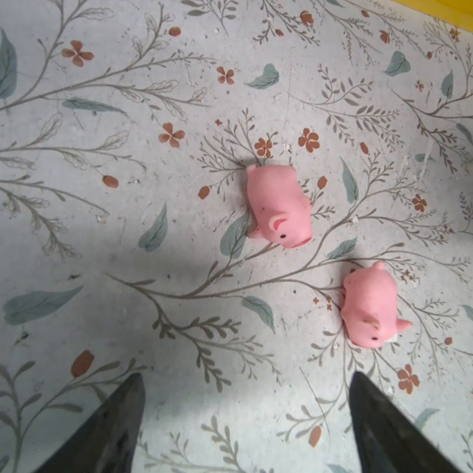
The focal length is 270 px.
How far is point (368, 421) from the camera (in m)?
0.080
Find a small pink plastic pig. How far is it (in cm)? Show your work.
Position in the image: (370, 308)
Opposite edges: (343, 318), (396, 297)
Size in the image = √((396 − 343)² + (318 − 297)²) = 57 px
Real size ≈ 3.3 cm
Distance = focal length × real size / size in the image = 270 × 3.3 / 57 = 15.6 cm
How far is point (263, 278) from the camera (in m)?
0.160
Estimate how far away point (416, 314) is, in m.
0.194
